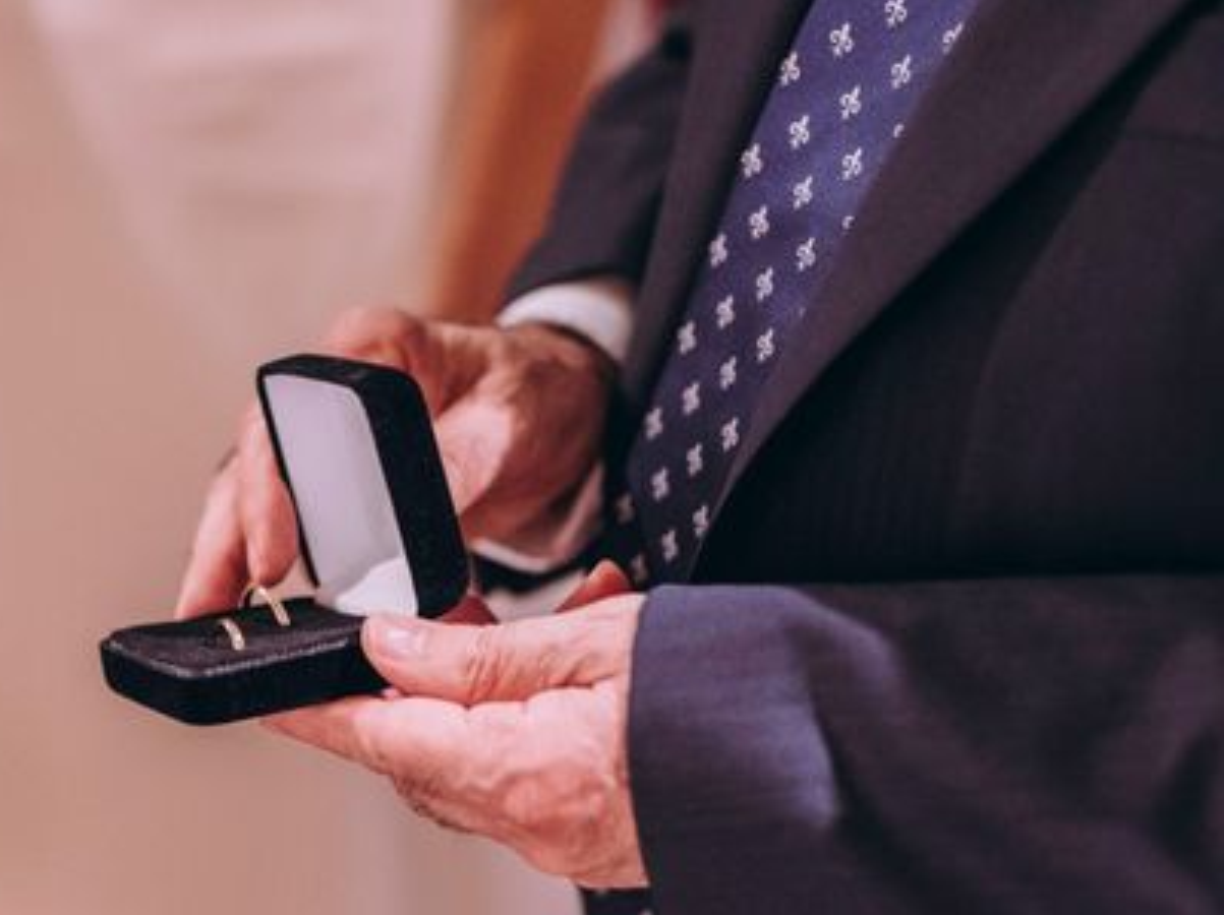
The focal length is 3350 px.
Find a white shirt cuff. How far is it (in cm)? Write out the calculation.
Location: (605, 333)
Edges: (541, 571), (587, 279)
Span in pixels = √((587 − 541)² + (571 − 279)²) = 296 px
Physical span ≈ 8.8 cm
Depth = focal length × physical span / span in pixels = 3350 × 8.8 / 296 = 99.6 cm
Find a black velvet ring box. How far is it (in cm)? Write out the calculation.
Location: (343, 553)
Edges: (202, 724), (422, 398)
Span in pixels = √((422 − 202)² + (724 − 398)²) = 393 px
Physical span ≈ 10.2 cm
Depth = focal length × physical span / span in pixels = 3350 × 10.2 / 393 = 86.9 cm
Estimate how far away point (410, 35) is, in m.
1.38
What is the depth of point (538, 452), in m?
0.96
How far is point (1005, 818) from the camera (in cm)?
79.4
